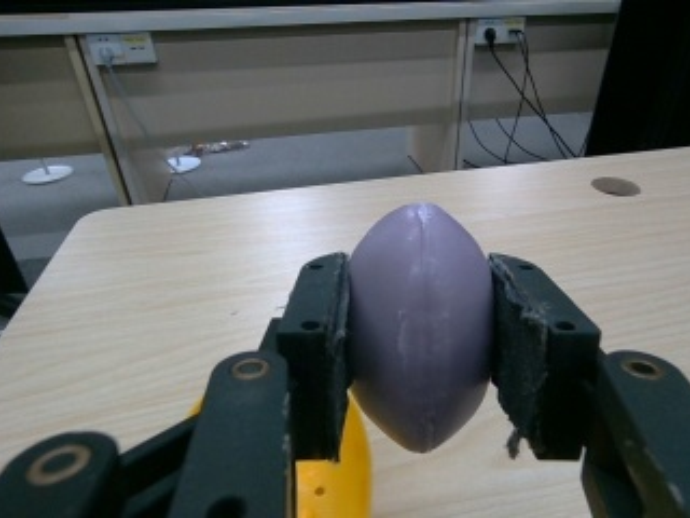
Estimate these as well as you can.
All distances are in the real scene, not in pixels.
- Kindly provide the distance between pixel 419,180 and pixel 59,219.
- Close to 2.48 m.
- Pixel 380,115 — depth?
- Maybe 1.92 m.
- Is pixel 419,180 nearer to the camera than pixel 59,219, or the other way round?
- Pixel 419,180 is nearer.
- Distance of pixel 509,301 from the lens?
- 0.08 m, roughly.
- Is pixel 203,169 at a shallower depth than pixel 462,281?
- No.
